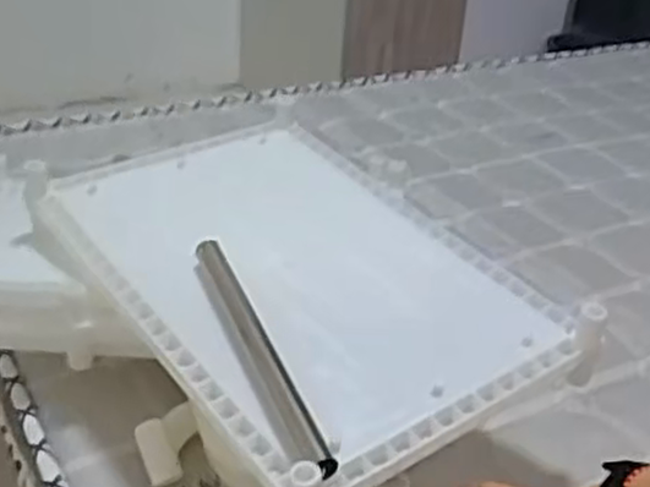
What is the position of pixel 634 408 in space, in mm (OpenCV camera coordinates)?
(297, 158, 860)

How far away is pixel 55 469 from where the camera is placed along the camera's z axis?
2.404ft

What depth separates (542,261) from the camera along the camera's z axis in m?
1.12

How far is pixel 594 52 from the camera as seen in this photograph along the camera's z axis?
1.98 m

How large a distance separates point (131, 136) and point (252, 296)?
73.1 centimetres

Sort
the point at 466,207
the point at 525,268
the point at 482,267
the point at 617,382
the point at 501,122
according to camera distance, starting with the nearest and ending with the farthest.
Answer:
the point at 482,267 < the point at 617,382 < the point at 525,268 < the point at 466,207 < the point at 501,122

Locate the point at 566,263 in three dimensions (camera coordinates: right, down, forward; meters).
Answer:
(0.298, 0.026, 1.119)

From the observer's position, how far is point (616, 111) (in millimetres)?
1692

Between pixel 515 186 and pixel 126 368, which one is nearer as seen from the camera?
pixel 126 368

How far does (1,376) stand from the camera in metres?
0.85

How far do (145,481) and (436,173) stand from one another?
2.421 ft

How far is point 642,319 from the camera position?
3.327ft

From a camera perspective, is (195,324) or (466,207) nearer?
(195,324)

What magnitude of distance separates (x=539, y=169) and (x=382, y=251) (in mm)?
638

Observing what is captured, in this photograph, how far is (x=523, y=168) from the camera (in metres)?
1.37

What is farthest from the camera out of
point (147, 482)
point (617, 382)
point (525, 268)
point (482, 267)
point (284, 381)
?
point (525, 268)

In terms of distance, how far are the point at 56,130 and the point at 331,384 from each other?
839 millimetres

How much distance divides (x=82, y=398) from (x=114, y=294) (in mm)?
157

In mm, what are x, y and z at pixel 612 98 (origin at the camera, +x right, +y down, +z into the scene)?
(552, -277, 1755)

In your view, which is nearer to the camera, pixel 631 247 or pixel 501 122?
pixel 631 247

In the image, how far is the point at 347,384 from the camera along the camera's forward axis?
66.3 centimetres

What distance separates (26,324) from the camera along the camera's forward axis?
2.496ft

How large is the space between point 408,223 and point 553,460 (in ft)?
0.82
